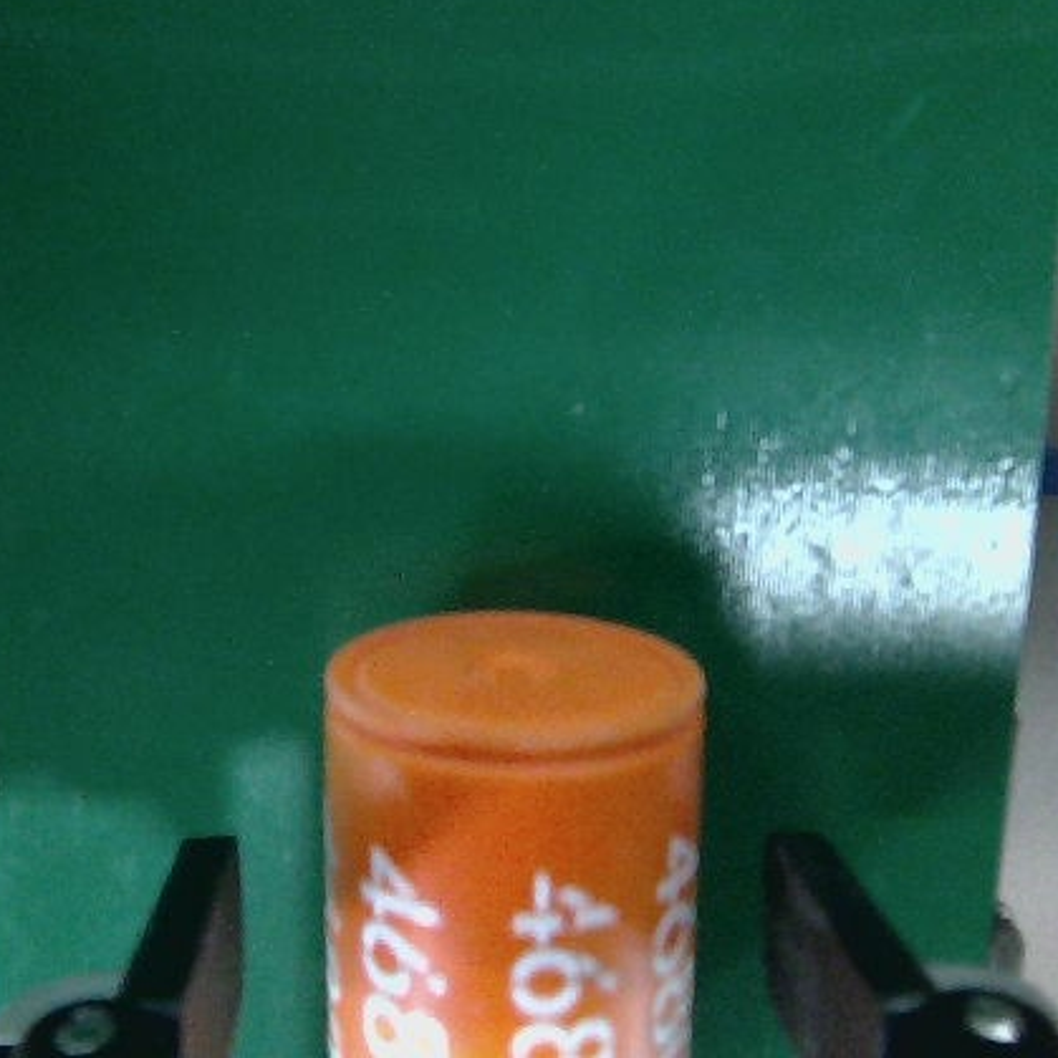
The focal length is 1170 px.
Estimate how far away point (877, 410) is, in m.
0.161
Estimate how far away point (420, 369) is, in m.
0.157
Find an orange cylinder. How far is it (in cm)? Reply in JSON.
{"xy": [511, 753], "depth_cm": 12.6}
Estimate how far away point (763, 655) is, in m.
0.166
